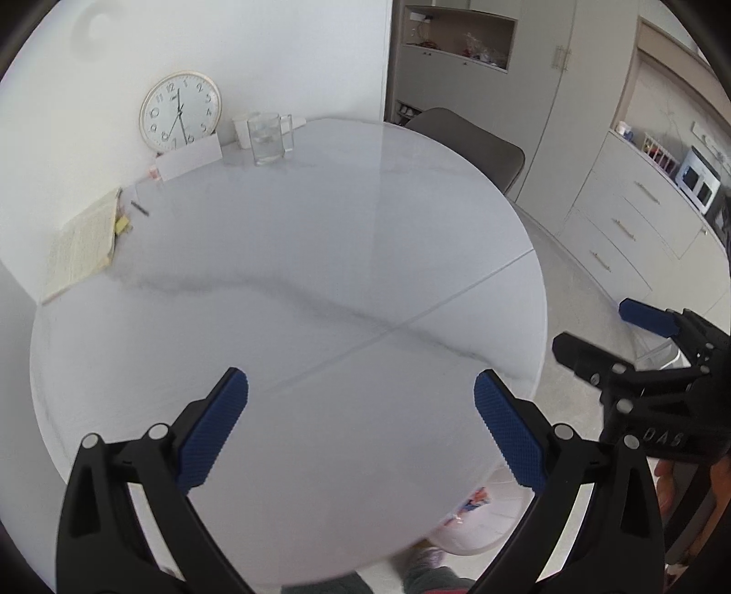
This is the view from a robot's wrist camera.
Question: Locate the grey chair with one point. It may not be in the frame, in which case answer 'absent'.
Answer: 475,146

Question: Say how far the spot at 537,277 is from the spot at 536,246. Say it as you would aloud.
Answer: one hundred forty-seven centimetres

Question: is the white card near 190,160 more distant from the lens than the spot at 387,222
It may not be in the frame, in which case answer 'absent'.
Answer: yes

Question: How far apart, point to point, are the clock near 181,111 and the spot at 230,262? Say it as you would aloud. It may not be in the frame, in which case answer 'absent'.
Answer: fifty-four centimetres

